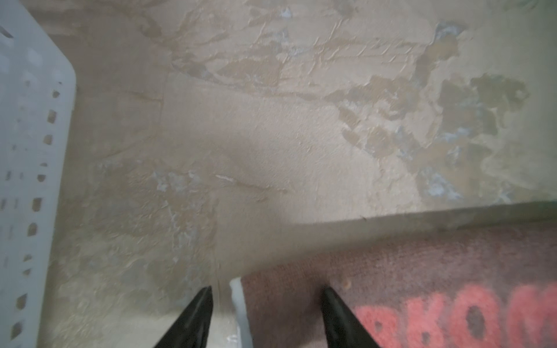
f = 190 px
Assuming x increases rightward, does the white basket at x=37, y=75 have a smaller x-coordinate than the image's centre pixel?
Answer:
yes
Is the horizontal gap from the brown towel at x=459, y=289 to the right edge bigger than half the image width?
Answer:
no
